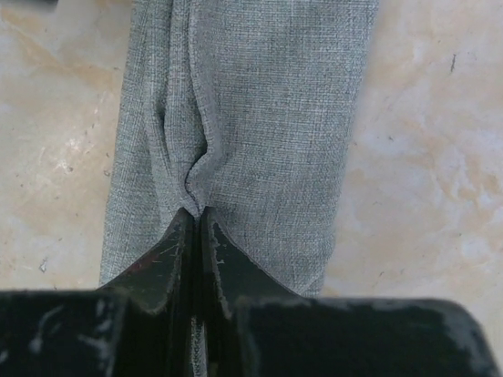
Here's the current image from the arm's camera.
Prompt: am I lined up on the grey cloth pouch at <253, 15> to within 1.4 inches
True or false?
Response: False

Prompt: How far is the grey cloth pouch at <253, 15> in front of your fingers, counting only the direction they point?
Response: 5.7 centimeters

